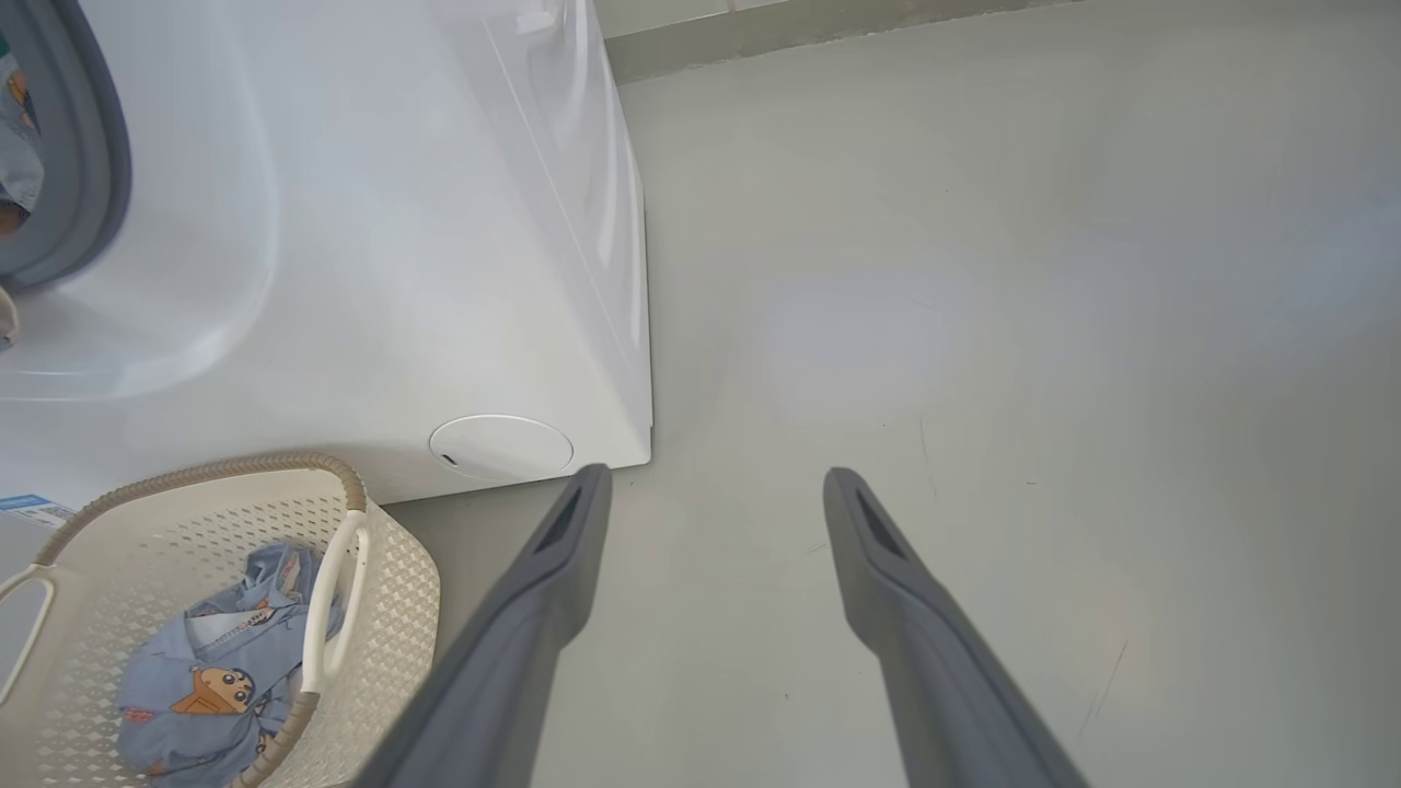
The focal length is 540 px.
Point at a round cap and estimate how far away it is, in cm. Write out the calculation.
Pixel: (502, 448)
Edges: (430, 450), (572, 450)
Span in pixels = 572 − 430 = 142 px
Actual span ≈ 10.4 cm
Depth = focal length × actual span ÷ span in pixels = 540 × 10.4 ÷ 142 = 39.5 cm
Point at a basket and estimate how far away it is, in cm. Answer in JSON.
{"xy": [405, 592], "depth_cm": 36.8}
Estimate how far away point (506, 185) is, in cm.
22.4
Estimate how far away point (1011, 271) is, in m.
0.506
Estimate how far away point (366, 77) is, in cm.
18.0
